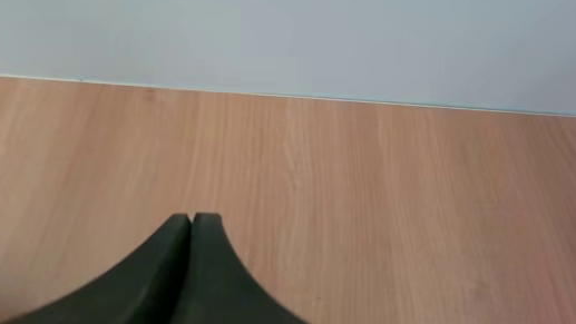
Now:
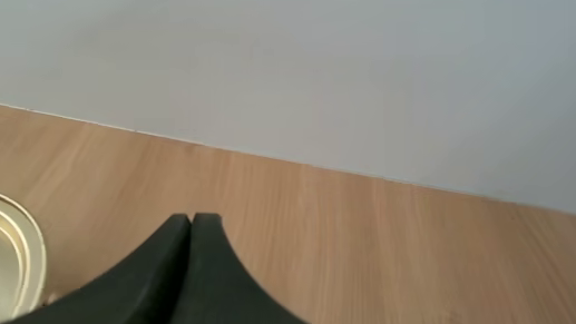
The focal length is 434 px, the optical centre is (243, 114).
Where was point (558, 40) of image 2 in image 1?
out of view
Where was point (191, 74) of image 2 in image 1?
[127, 5]
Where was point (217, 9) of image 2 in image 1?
out of view
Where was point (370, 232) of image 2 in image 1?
[376, 182]
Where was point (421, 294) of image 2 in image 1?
[440, 261]
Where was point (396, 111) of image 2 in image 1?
[404, 24]
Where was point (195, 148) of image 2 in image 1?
[155, 94]
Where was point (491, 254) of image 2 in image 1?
[527, 193]
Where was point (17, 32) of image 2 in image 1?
out of view
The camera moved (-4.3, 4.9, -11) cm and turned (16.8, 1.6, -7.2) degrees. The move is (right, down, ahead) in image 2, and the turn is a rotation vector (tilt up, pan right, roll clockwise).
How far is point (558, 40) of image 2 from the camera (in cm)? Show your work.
Same point in image 1: out of view, so can't triangulate
Estimated depth ≈ 38.5 cm
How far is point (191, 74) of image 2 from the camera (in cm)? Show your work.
Same point in image 1: (127, 5)
Lens distortion: small
With the camera's turn undone = (127, 5) rotated by (-16.8, -1.6, 7.2) degrees = (124, 120)
Disparity in x = 124 − 191 = -67 px
Pixels from centre = 124 − 243 = -119 px
Depth = (focal length × move right − pixels from centre × move ahead) / disparity = (434 × (-4.3) − (-119) × (-11)) / (-67) = (-1866.2 − 1309) / (-67) = -3175.2 / (-67) = 47.4 cm
